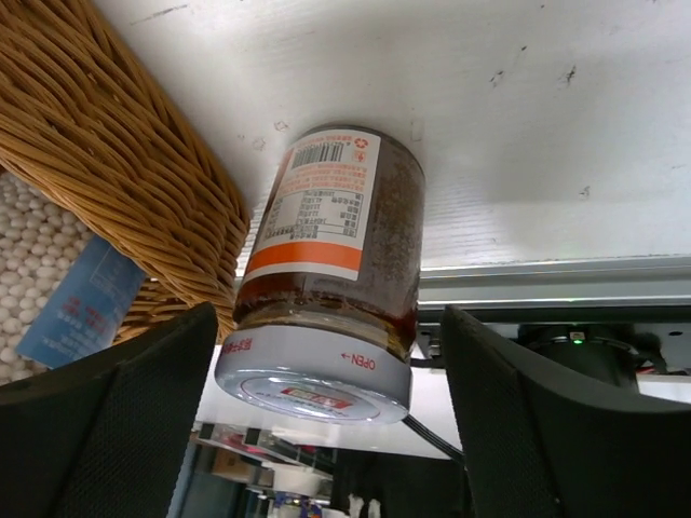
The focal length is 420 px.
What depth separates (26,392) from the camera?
0.236ft

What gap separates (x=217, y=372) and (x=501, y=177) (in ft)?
0.418

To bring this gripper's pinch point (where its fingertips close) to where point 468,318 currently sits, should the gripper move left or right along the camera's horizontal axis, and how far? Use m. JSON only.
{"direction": "right", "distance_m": 0.043}

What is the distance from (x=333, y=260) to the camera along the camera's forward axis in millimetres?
124

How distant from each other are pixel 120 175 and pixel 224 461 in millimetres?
2182

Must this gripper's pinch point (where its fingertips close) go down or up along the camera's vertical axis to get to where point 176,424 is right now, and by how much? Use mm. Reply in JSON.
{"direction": "down", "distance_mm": 27}

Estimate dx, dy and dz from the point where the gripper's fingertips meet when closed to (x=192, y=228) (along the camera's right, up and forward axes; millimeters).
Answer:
(-53, 31, 13)

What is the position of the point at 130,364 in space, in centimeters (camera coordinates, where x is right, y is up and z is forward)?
(-4.7, -2.1, 9.1)

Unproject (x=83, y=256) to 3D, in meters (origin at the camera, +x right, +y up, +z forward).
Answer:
(-0.085, 0.003, 0.136)

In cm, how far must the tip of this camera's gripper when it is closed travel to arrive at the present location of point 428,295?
12.2

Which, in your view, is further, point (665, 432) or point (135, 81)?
point (135, 81)

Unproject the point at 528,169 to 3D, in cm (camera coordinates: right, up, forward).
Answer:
(7.0, 3.7, 16.2)

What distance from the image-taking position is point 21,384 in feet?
0.257

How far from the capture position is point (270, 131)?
0.165 metres

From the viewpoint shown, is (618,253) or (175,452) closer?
(175,452)

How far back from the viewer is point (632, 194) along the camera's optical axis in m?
0.164

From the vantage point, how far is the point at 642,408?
2.31 inches

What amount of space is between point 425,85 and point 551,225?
0.091 m

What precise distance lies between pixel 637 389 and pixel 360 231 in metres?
0.204

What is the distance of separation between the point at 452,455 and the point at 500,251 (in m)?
0.138

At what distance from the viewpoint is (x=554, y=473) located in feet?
0.226

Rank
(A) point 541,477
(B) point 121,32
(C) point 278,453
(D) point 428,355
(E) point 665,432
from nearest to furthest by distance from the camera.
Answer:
(E) point 665,432 < (A) point 541,477 < (B) point 121,32 < (D) point 428,355 < (C) point 278,453

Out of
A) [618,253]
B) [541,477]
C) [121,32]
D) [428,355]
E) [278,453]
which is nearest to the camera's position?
[541,477]

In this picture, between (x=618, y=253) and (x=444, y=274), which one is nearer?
(x=618, y=253)

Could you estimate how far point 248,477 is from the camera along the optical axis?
194.9 cm

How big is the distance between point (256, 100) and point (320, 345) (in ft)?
0.310

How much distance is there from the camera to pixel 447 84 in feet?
0.448
